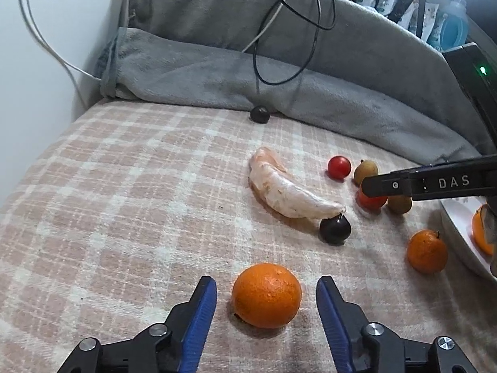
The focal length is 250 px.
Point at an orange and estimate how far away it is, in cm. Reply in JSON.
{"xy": [266, 295], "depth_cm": 11.3}
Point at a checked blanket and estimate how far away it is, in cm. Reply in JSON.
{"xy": [109, 208], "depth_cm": 15.3}
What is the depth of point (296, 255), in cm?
17.0
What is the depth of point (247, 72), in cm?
28.7
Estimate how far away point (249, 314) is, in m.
0.114
